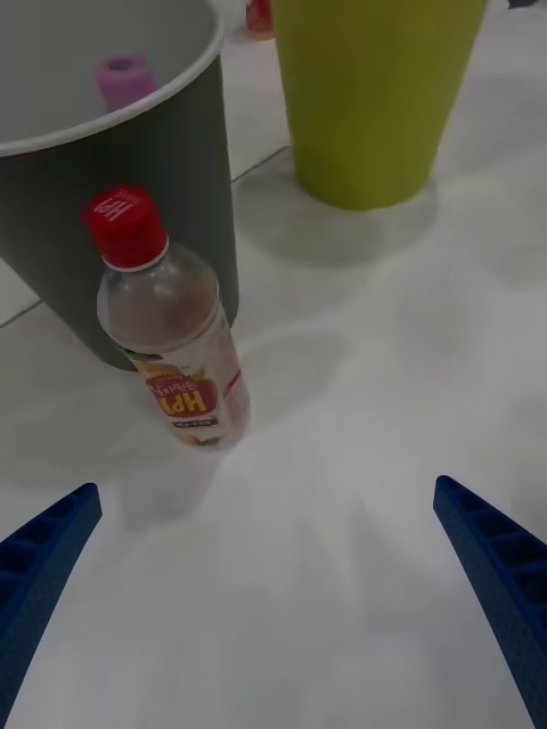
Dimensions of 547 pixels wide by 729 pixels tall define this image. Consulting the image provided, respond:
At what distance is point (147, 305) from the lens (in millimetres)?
220

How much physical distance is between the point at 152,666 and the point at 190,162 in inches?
12.23

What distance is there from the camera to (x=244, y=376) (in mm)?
389

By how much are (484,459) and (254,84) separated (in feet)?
1.966

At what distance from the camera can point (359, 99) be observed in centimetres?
38.6

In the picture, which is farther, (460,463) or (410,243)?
(410,243)

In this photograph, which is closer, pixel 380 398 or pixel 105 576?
pixel 105 576

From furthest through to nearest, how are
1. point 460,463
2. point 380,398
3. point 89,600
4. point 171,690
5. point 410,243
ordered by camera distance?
point 410,243 > point 380,398 > point 460,463 > point 89,600 > point 171,690

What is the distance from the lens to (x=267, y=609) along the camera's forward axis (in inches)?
11.56

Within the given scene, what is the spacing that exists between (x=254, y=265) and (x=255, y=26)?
0.503 m

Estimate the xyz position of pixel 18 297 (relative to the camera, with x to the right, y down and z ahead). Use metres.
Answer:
(-0.261, -0.071, 0.460)

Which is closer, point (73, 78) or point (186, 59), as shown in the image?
point (186, 59)

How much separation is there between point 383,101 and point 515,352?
0.243 meters

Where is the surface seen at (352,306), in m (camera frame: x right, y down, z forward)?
(0.076, -0.056, 0.419)

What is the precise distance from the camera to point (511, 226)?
45.5 cm

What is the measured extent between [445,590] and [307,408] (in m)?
0.160

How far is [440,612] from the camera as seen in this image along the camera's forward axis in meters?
0.284

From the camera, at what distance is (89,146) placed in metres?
0.205

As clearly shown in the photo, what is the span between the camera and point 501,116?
0.552 metres

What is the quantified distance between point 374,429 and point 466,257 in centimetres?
21.0

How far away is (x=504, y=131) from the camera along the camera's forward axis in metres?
0.536

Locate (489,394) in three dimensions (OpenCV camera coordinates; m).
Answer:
(0.175, 0.022, 0.360)

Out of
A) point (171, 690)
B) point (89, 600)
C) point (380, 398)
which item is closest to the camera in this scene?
point (171, 690)
